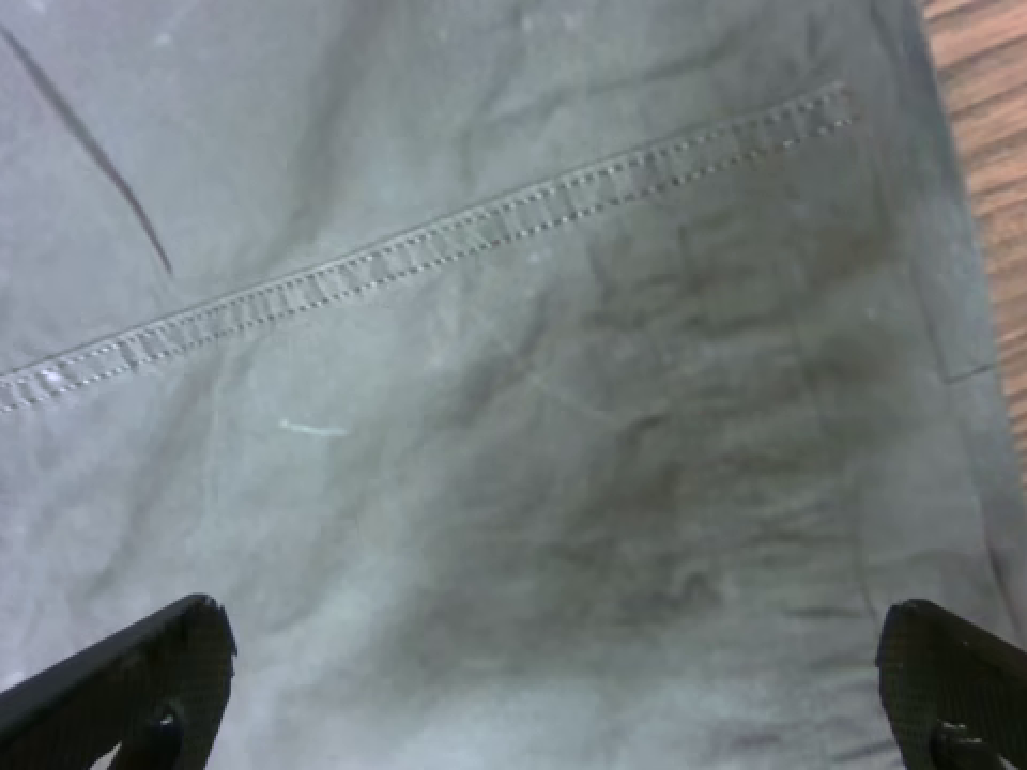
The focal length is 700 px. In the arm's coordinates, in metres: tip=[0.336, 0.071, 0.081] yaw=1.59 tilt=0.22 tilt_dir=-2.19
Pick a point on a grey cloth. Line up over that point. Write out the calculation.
Grey cloth: at (557, 450)
Spot straight below the gripper: (617, 416)
Gap right in the image ≈ -0.016 m
Gap up in the image ≈ -0.011 m
Image right, in the arm's axes = (cos(yaw), sin(yaw)) = (cos(1.59), sin(1.59)) = (-0.019, 1.000)
Image up, in the arm's axes = (-sin(yaw), cos(yaw)) = (-1.000, -0.019)
Move = gap right × image right + gap up × image up = -0.016 × (-0.019, 1.000) + (-0.011) × (-1.000, -0.019) = (0.011, -0.016) m
Target = tip + move = (0.336, 0.071) + (0.011, -0.016) = (0.347, 0.055) m
Length of the move = √(0.011² + (-0.016)²) = 0.019 m
Lined up already (within 0.02 m)? 0.019 < 0.02, so yes
